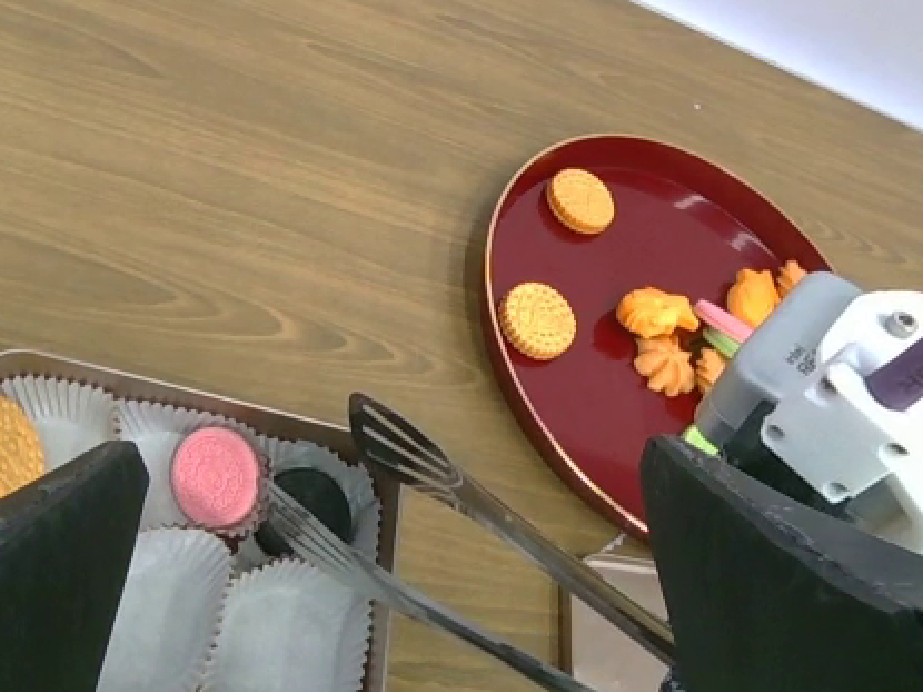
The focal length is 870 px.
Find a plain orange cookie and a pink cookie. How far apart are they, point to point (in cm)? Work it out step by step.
Plain orange cookie: at (581, 201), depth: about 56.4 cm
Pink cookie: at (216, 468), depth: about 37.4 cm
Difference across the image: about 24.7 cm
Depth difference = 56.4 - 37.4 = 19.0 cm
Distance = sqrt(difference across the image^2 + depth difference^2) = sqrt(24.7^2 + 19.0^2) = 31.2 cm
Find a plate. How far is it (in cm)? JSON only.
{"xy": [690, 223], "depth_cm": 61.2}
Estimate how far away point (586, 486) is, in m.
0.455
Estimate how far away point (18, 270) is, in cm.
41.3
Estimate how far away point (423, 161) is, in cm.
54.7
